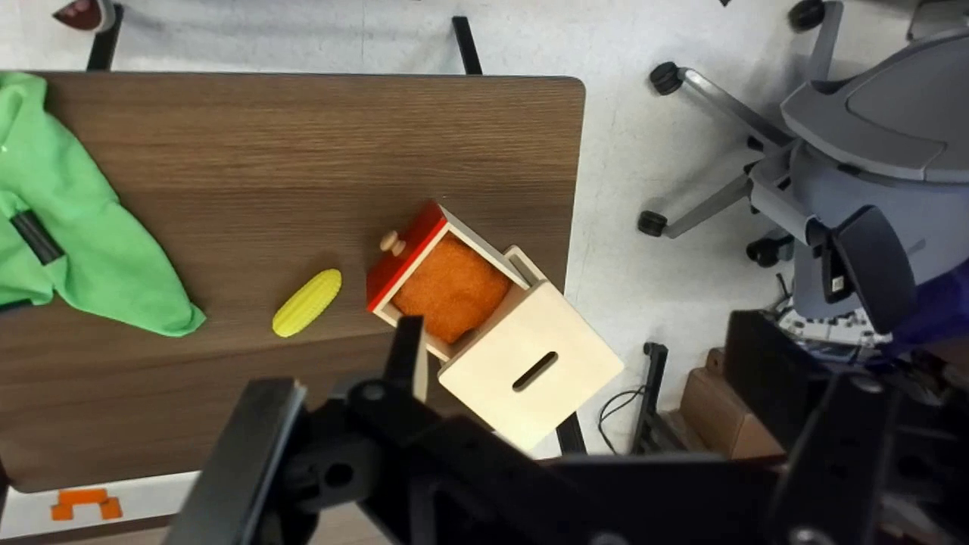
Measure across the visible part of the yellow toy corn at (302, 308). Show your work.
Physical span ≈ 9.5 cm
Edge pixels: (275, 333), (340, 274)
Span in pixels = sqrt((340 - 275)^2 + (333 - 274)^2) = 88 px
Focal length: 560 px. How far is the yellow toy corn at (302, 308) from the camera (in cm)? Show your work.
Distance from the camera = focal length * physical span / span in pixels = 560 * 9.5 / 88 = 60.5 cm
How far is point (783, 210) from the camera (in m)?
1.036
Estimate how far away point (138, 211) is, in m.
0.537
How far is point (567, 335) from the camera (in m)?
0.572
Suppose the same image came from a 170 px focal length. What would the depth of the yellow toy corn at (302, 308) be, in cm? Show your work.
Distance from the camera = focal length * physical span / span in pixels = 170 * 9.5 / 88 = 18.4 cm
